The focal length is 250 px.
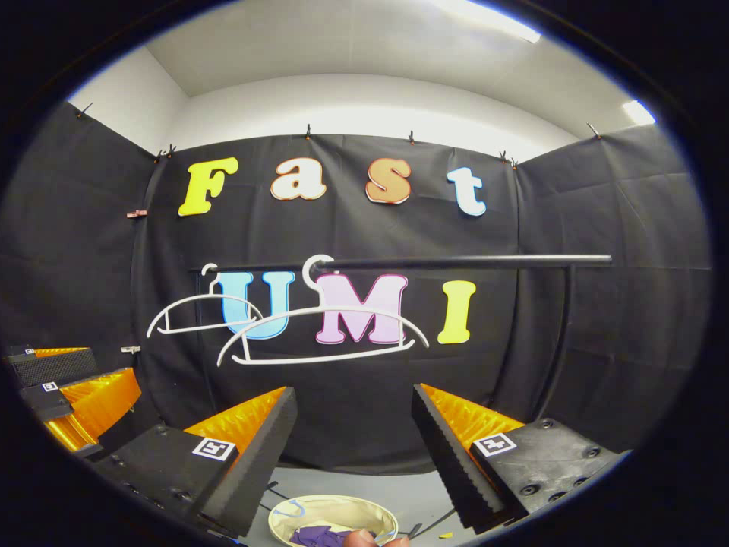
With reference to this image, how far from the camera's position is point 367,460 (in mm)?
909

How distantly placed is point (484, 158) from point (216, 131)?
1593 mm

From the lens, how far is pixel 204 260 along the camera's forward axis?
834 millimetres

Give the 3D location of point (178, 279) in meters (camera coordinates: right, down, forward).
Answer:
(-0.778, 0.021, 0.805)

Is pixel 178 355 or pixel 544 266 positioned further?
pixel 178 355

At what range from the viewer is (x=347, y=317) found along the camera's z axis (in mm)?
892

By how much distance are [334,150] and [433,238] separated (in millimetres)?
640

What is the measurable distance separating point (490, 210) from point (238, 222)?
1175mm

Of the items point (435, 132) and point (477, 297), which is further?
point (435, 132)

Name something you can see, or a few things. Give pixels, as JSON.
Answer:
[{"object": "hamper", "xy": [288, 510]}, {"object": "hangers", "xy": [323, 333]}]

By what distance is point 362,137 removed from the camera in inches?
40.16

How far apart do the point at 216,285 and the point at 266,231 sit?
0.321 m

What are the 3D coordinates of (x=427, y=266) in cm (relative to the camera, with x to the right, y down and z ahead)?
(8.2, -1.1, 31.2)

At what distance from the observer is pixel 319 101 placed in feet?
3.947

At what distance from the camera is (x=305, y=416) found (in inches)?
33.88

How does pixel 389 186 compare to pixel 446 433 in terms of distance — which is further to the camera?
pixel 389 186

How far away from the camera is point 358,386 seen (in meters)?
0.891

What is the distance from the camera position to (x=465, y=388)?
950mm
